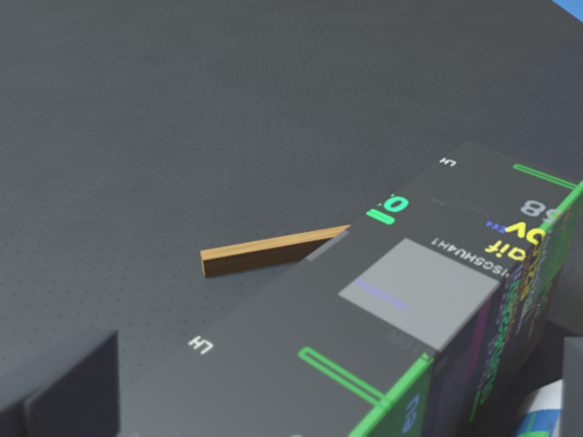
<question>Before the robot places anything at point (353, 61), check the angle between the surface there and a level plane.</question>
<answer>0 deg</answer>
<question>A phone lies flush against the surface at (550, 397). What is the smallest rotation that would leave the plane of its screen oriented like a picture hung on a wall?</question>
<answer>51 deg</answer>
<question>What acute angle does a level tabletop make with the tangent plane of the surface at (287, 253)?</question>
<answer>90 deg</answer>
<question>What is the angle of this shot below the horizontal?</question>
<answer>35 deg</answer>
